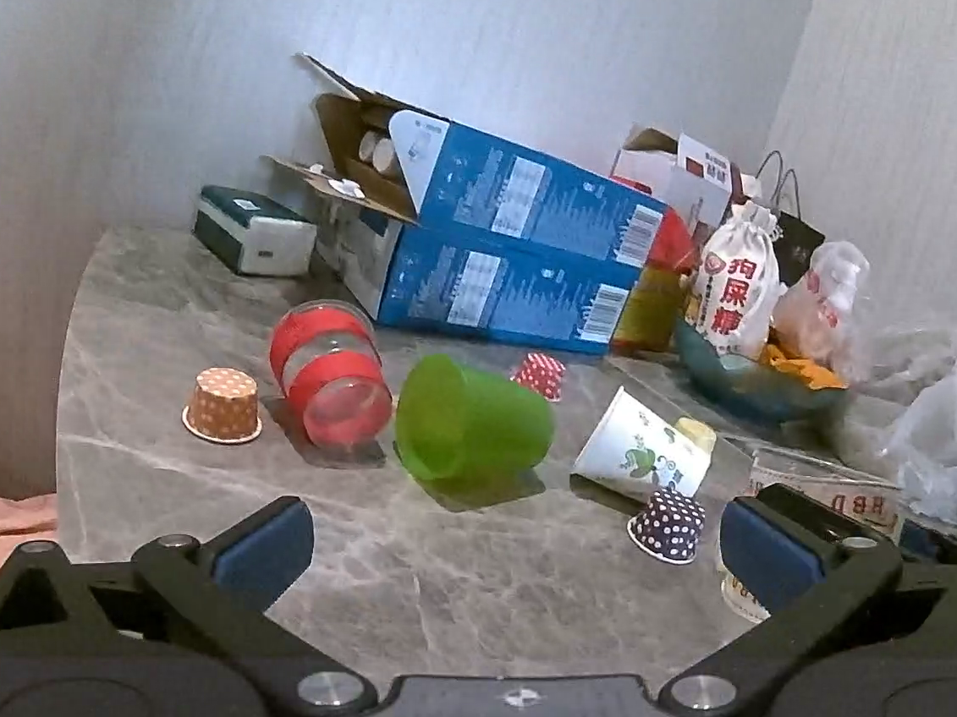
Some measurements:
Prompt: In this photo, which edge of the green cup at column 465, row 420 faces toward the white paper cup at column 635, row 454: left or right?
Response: right

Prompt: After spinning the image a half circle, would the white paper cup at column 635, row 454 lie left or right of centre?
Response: left

